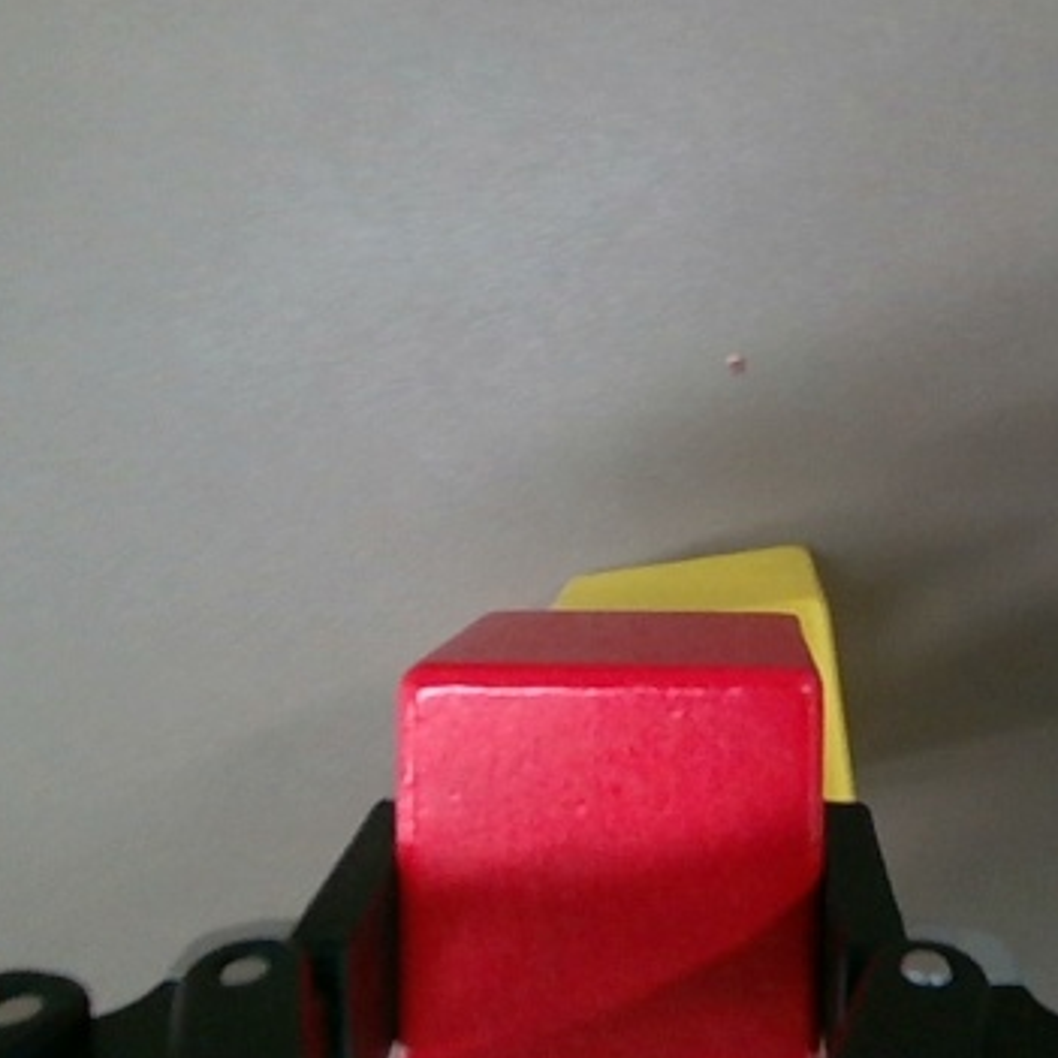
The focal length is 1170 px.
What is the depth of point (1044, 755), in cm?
24.1
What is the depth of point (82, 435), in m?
0.239
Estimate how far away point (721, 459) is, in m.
0.236
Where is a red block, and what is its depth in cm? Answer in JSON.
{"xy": [607, 848], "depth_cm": 13.3}
